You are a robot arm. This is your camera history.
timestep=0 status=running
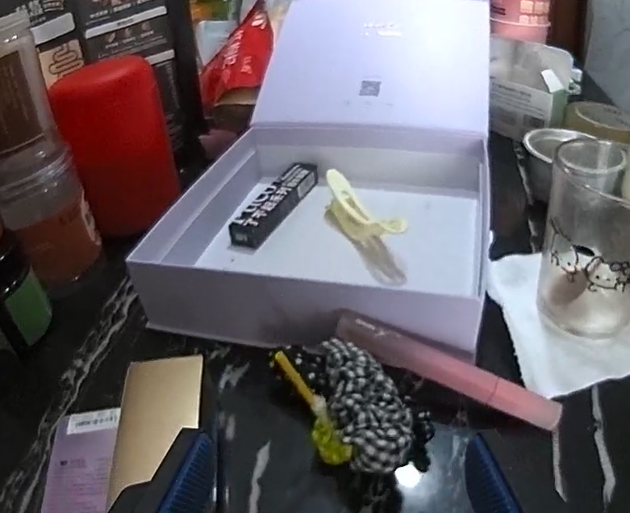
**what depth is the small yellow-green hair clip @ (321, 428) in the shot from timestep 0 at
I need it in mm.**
226

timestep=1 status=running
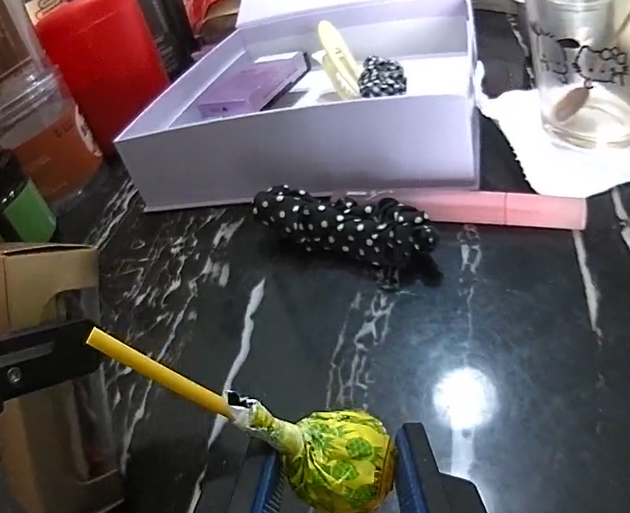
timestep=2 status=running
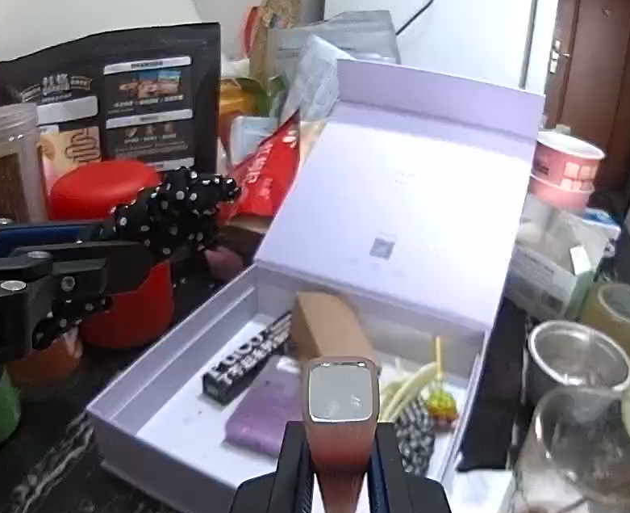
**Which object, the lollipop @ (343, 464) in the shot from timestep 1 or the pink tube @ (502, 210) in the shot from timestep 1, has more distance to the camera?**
pink tube

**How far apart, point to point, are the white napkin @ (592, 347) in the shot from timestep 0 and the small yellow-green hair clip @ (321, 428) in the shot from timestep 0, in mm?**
180

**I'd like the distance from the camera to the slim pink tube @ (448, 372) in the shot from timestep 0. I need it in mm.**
245

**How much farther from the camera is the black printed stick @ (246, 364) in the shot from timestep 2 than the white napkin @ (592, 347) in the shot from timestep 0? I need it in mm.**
108

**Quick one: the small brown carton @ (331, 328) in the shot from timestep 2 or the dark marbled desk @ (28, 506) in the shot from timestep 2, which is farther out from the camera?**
small brown carton

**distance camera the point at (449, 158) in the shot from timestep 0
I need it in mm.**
424

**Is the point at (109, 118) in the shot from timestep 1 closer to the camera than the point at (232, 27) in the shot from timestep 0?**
yes

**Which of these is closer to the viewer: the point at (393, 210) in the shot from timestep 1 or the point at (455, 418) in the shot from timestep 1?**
point at (455, 418) in the shot from timestep 1

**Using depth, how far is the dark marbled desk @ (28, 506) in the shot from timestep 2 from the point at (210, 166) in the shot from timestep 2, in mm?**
350

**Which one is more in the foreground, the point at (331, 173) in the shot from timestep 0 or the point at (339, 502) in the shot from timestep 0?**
point at (339, 502) in the shot from timestep 0

